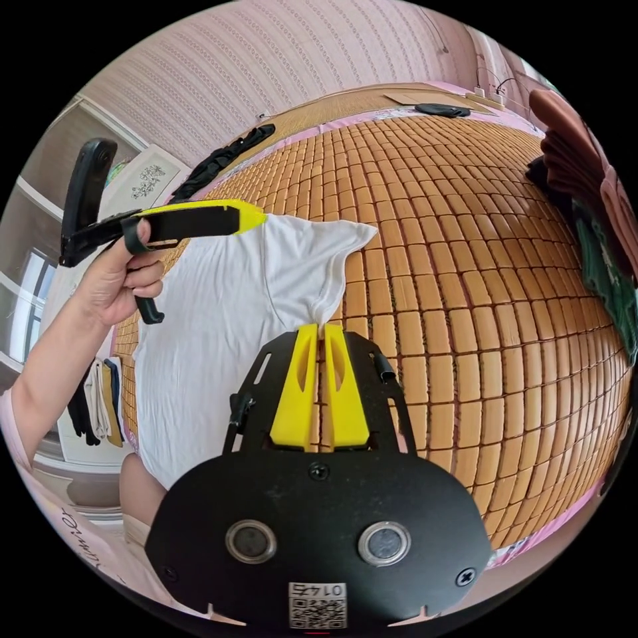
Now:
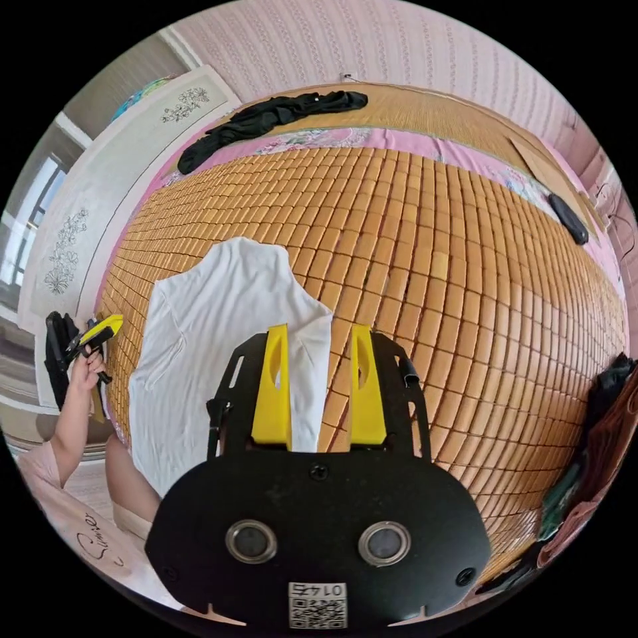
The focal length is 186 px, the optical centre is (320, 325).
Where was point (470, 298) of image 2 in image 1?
[340, 172]
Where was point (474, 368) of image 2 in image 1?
[357, 192]
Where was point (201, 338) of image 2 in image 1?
[188, 286]
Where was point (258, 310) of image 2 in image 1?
[221, 247]
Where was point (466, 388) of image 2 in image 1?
[355, 202]
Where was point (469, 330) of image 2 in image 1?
[344, 182]
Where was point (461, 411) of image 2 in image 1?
[360, 213]
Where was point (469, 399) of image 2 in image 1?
[363, 205]
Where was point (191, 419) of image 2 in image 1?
[180, 345]
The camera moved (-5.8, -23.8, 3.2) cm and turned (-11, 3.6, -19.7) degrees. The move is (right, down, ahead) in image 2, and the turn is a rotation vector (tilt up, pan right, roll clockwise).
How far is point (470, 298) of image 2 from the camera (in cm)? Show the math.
Match in image 1: (340, 172)
Lens distortion: too large to triangulate
Depth by eye ≈ 16.6 cm
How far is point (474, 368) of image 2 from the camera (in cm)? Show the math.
Match in image 1: (357, 192)
Lens distortion: too large to triangulate
Depth by eye ≈ 15.1 cm
